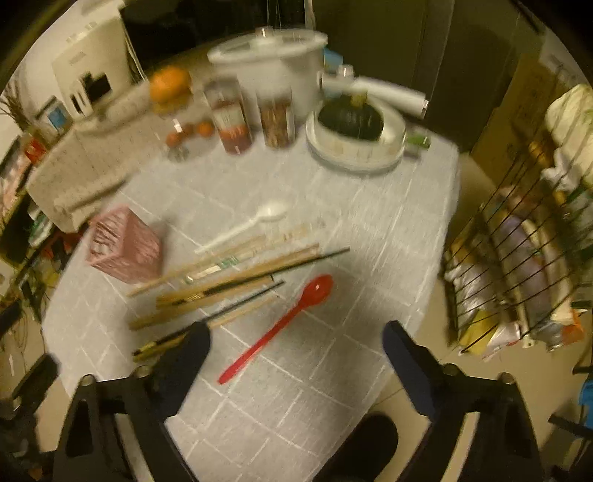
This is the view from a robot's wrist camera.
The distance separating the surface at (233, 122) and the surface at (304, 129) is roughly 15.1 cm.
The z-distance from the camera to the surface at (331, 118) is 28.5 cm.
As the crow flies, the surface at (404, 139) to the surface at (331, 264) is 23.4 cm.
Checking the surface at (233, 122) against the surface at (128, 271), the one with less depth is the surface at (128, 271).
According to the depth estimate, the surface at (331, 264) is 29.2 cm from the camera.
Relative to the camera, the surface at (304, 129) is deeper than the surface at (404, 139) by 11.0 cm.
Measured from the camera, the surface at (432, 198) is 32.4 cm away.
